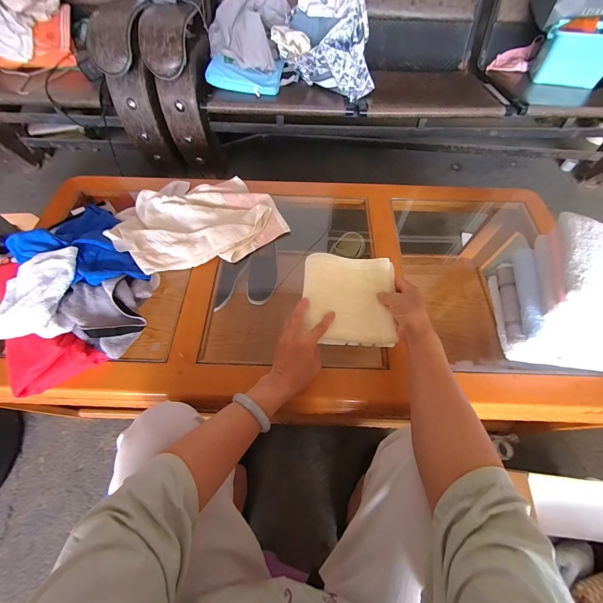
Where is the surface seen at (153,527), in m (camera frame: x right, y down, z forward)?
(-0.145, 0.222, 0.263)

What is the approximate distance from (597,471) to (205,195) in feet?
4.184

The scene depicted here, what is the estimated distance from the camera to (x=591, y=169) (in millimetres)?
1250

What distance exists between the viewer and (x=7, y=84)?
3.263ft

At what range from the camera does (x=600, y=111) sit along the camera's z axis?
971mm

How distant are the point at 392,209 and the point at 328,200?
165 millimetres

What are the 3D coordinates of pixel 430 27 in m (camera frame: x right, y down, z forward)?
(0.556, -1.177, 1.152)

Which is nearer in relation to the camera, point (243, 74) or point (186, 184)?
point (186, 184)

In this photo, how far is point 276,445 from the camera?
2.440ft

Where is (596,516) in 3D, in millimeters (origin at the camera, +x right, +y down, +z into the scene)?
(600, 436, 544)

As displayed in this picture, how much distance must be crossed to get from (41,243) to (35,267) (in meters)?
0.059

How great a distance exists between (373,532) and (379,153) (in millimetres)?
1365

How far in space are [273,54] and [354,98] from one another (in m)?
0.352

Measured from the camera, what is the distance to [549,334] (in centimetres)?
42.3

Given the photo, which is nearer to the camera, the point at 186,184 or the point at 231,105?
the point at 186,184

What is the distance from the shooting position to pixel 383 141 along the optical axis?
116.3 centimetres

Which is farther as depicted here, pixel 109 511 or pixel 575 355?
pixel 575 355

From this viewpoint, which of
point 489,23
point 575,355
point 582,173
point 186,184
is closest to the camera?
point 575,355

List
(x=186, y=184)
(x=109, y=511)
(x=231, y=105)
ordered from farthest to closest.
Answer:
(x=231, y=105) → (x=186, y=184) → (x=109, y=511)

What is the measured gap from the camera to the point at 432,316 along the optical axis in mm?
820

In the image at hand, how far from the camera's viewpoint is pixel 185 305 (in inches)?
20.89

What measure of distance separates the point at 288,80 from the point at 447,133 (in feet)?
2.244

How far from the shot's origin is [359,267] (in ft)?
1.702
